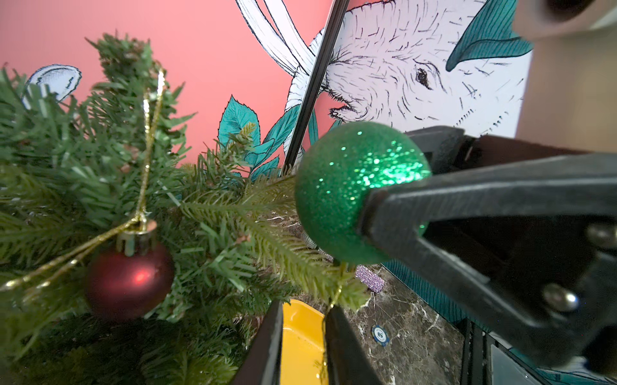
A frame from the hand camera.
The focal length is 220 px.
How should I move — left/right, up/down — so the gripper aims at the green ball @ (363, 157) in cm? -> 1.8 cm right, 6.6 cm up.
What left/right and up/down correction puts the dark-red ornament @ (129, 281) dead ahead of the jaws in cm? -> 6.1 cm left, 2.6 cm up.
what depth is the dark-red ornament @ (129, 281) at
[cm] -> Approx. 7.5 cm.
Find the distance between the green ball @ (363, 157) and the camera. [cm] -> Approx. 6.7 cm.
